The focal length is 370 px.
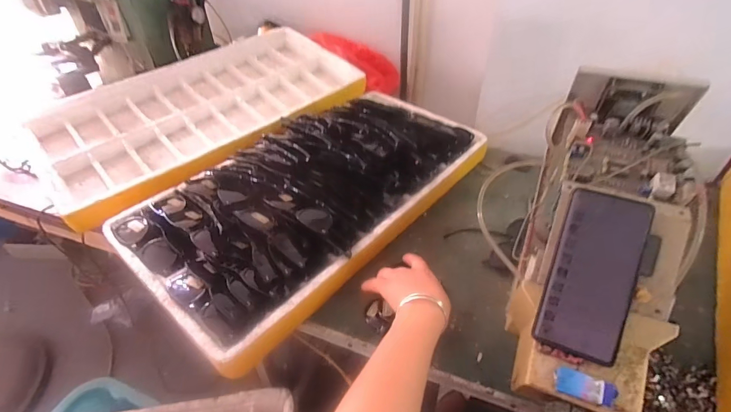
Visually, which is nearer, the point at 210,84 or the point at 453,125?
the point at 453,125

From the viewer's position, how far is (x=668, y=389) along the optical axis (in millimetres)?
464

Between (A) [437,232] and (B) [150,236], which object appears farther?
(A) [437,232]

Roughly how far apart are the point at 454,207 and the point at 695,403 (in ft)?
1.456

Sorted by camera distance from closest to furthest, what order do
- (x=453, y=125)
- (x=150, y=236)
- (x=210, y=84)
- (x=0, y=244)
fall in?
(x=150, y=236), (x=453, y=125), (x=210, y=84), (x=0, y=244)

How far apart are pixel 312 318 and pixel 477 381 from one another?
0.804ft

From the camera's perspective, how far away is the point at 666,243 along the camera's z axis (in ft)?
1.243

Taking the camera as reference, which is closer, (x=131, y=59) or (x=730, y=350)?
(x=730, y=350)

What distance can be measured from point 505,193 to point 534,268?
407 millimetres

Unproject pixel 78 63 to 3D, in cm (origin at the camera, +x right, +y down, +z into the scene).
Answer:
(-76.6, -38.0, 98.5)

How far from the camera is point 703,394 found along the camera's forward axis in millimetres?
472

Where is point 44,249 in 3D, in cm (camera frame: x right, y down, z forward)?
(-142.7, 19.2, 164.3)

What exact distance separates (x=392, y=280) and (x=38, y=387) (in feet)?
4.747

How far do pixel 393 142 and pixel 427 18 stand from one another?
1.775ft

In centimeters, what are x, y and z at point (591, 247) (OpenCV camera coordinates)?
(23.5, 4.3, 38.4)

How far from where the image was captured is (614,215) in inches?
15.03

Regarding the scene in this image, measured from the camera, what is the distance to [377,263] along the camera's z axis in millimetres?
638

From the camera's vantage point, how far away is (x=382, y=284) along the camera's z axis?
19.60 inches

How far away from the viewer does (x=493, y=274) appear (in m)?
0.618

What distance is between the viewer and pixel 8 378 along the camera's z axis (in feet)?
3.976

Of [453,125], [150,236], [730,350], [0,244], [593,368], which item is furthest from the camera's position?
[0,244]

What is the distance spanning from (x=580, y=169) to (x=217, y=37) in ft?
3.815

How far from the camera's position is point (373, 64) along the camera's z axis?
1.128m
